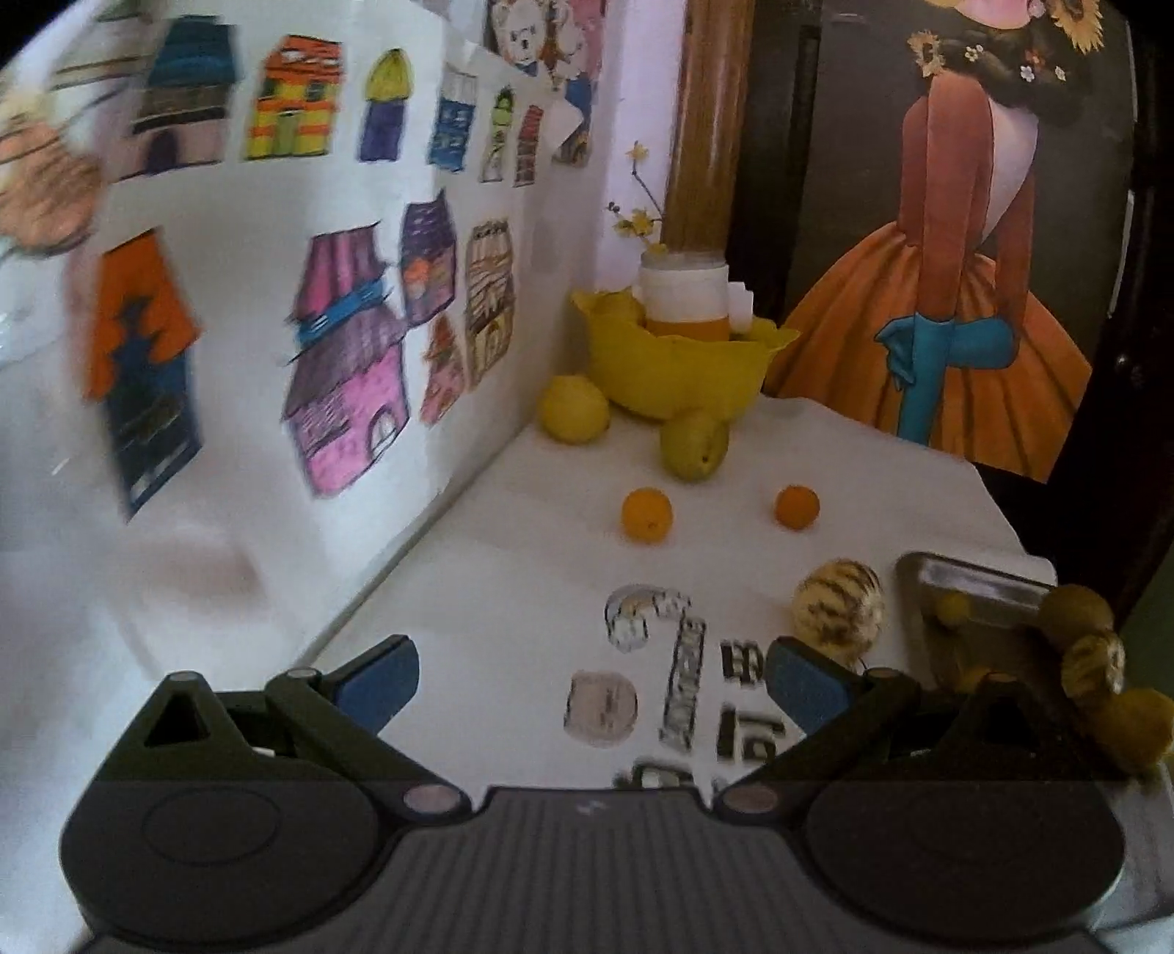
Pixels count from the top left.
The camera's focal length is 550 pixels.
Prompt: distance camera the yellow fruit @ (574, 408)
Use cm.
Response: Somewhere near 43.7 centimeters.

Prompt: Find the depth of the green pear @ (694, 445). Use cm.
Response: Roughly 40.0 centimeters.

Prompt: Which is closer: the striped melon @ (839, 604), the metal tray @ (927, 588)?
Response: It's the striped melon.

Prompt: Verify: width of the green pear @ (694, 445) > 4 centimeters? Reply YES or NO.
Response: YES

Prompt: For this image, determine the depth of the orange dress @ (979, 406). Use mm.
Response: Somewhere near 735 millimeters.

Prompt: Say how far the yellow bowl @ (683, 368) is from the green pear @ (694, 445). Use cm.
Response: Looks like 8.4 centimeters.

